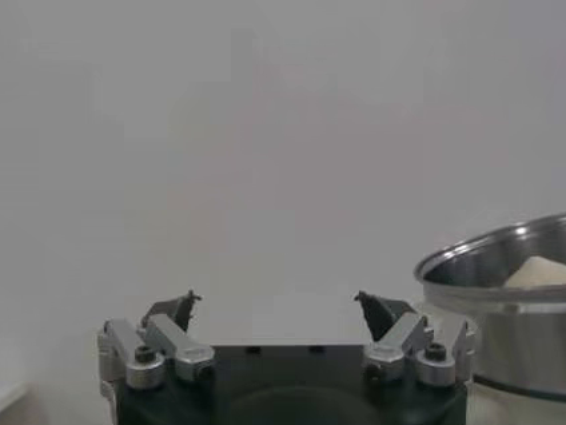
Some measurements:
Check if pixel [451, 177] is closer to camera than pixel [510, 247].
no

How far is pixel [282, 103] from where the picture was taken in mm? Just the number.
688

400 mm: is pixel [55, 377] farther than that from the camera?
yes

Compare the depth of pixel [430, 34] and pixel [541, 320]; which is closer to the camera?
pixel [541, 320]

